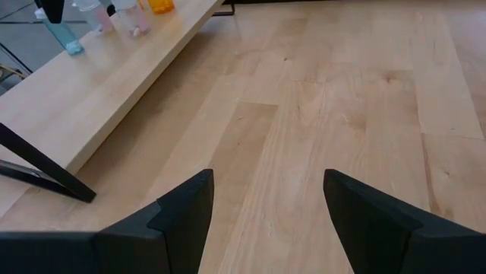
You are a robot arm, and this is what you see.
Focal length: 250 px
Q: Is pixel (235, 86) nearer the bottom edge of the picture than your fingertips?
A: no
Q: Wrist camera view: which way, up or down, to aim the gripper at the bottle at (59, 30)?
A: up
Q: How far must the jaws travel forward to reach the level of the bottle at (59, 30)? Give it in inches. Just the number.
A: 9.9
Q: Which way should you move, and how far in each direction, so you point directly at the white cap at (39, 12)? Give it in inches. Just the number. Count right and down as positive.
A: -10.4, -4.0
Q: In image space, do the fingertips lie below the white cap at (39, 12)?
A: yes
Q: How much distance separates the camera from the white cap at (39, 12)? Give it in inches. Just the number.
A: 11.9
